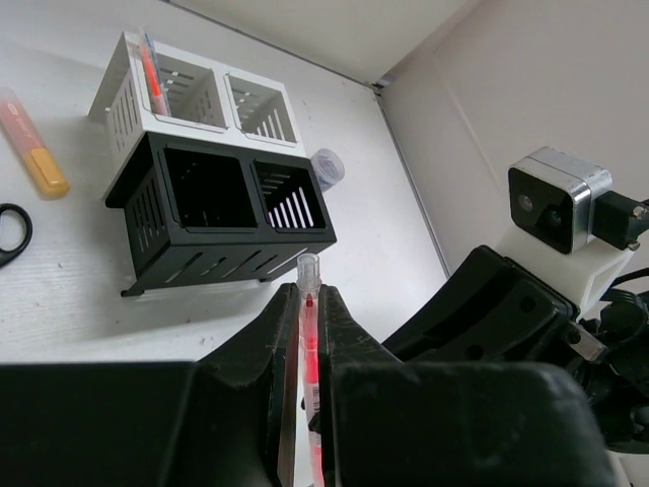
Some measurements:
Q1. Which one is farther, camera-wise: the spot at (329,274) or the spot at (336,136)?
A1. The spot at (336,136) is further.

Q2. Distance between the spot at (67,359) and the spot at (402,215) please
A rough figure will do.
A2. Around 62 centimetres, point to point.

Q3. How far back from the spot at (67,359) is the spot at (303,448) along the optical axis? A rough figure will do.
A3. Just about 12 centimetres.

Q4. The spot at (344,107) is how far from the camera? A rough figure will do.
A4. Roughly 83 centimetres from the viewpoint.

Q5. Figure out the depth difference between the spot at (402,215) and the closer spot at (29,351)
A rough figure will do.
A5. 48 centimetres more distance.

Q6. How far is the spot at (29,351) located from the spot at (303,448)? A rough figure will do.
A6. The distance is about 29 centimetres.

